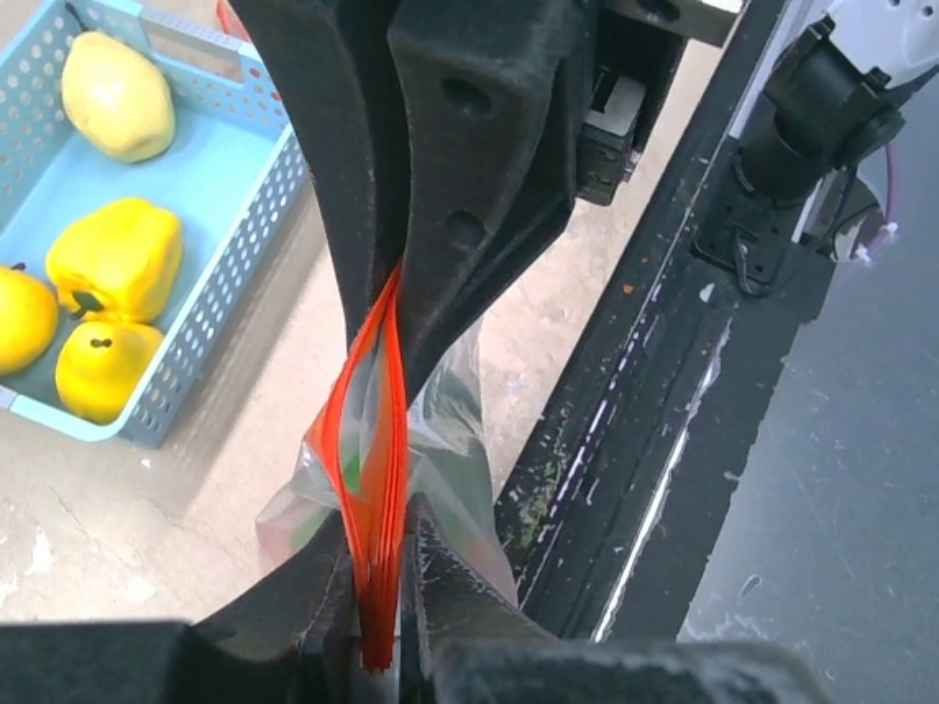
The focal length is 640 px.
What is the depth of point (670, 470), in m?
0.457
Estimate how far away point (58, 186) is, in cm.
49.6
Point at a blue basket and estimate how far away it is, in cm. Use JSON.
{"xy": [7, 176], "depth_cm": 46.8}
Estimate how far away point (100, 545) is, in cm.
42.1
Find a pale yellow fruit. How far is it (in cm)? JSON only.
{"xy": [115, 91], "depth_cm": 45.2}
